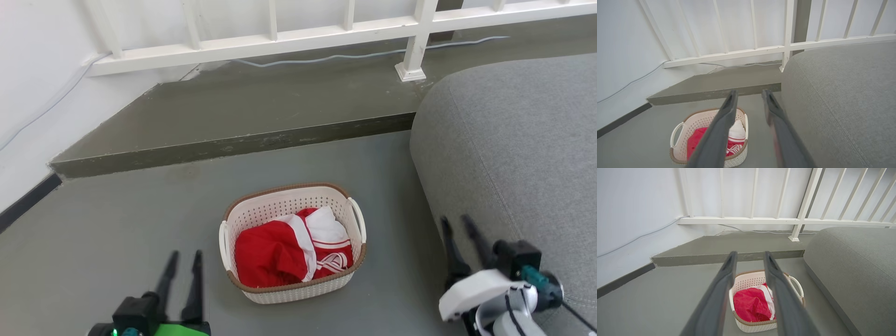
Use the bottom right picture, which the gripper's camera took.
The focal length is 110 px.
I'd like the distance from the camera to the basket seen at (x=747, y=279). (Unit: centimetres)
~55.1 centimeters.
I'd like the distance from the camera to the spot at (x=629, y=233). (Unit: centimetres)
~50.8 centimeters.
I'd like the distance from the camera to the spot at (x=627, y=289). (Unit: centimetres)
~54.4 centimeters.
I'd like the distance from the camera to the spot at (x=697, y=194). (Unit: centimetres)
~71.9 centimeters.
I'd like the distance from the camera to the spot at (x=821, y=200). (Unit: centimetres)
~99.1 centimeters.
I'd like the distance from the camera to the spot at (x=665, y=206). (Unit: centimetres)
~59.3 centimeters.
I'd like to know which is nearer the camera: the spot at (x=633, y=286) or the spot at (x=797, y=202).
The spot at (x=633, y=286).
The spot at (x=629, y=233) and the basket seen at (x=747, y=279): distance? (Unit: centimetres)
~59.8 centimeters.
